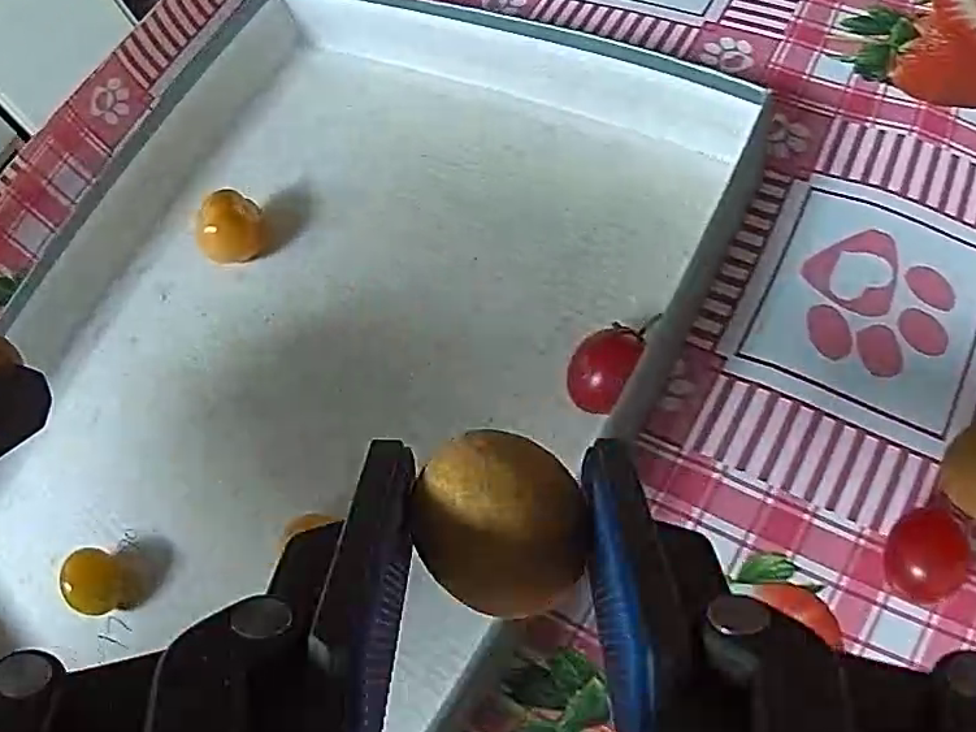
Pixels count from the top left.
Q: To grasp the brownish round fruit at column 502, row 524, what opening width is needed? Tell me briefly.
A: About 2.7 centimetres, judging by the image.
Q: What's the length of the vector from the red cherry tomato at column 928, row 548 to the brownish round fruit at column 502, row 524? Tell me briefly.
A: Looks like 11.7 centimetres.
Q: Compute the depth of the brownish round fruit at column 502, row 524 in camera coordinates. Tell me briefly.
A: 10.6 centimetres, roughly.
